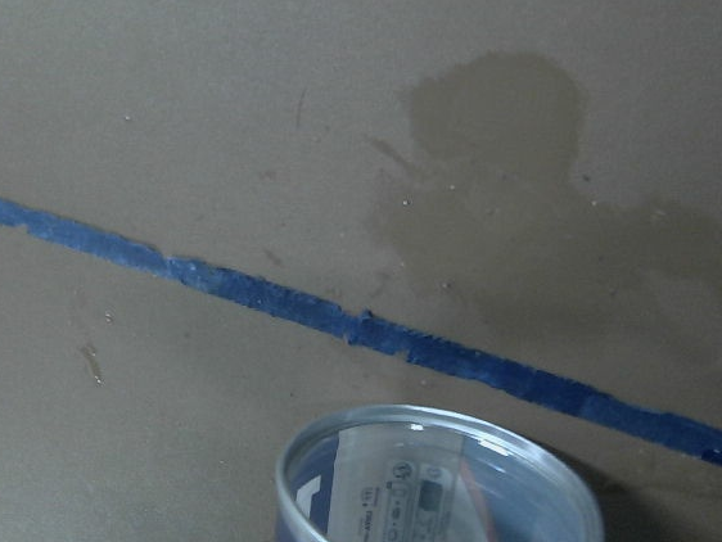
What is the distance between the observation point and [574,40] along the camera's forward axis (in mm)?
149

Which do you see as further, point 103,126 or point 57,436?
point 57,436

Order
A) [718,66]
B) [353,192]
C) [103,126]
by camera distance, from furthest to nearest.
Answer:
1. [103,126]
2. [353,192]
3. [718,66]

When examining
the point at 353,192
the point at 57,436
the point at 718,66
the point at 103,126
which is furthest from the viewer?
the point at 57,436

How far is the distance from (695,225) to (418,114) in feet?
0.247

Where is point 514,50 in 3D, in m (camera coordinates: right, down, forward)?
(0.039, -0.056, 0.154)

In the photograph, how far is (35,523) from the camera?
0.234 meters

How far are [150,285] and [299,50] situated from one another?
0.294 feet

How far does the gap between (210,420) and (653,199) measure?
0.150m

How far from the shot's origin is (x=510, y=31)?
0.502 ft

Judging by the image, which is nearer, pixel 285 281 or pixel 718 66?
pixel 718 66

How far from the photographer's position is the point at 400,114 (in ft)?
0.540

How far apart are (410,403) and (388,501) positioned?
3.0 cm

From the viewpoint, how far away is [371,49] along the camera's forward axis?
0.164 m

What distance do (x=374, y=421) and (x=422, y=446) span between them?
0.015 meters

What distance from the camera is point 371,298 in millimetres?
176

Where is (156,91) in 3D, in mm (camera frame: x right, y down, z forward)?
(-63, -55, 185)

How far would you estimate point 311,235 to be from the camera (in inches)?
7.01

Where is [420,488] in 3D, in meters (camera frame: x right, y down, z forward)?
(0.016, 0.060, 0.162)

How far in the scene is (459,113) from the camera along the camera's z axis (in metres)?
0.160

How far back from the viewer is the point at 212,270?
19.0 centimetres

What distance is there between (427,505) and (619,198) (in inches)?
3.76
